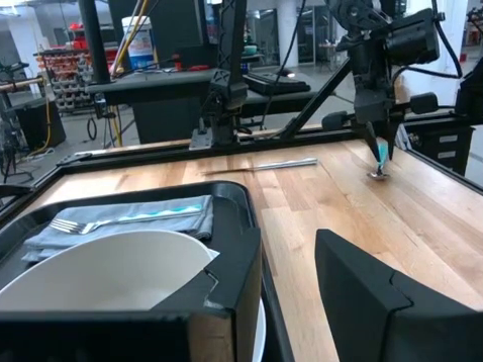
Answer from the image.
To grasp the cloth near x=45, y=244, the jaws have to slide left.
